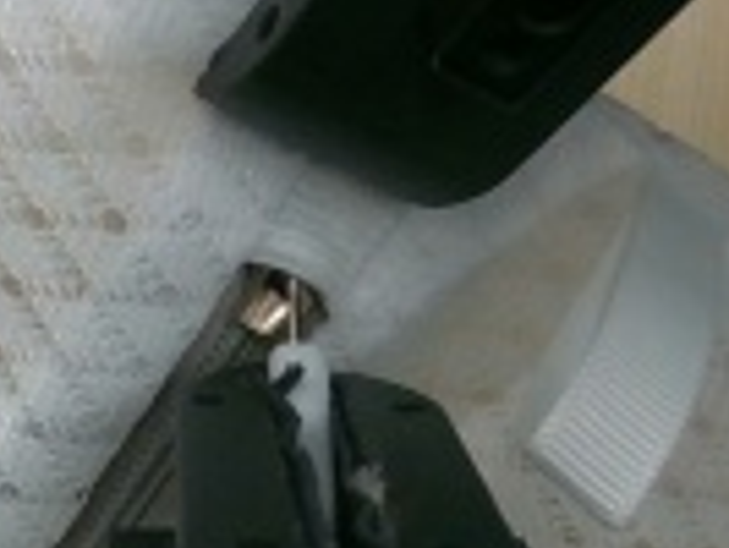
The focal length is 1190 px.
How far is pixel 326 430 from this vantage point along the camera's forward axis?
0.338 feet

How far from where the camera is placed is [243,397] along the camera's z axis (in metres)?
0.104

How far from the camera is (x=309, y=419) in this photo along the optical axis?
10.4cm

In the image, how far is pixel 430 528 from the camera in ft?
0.262
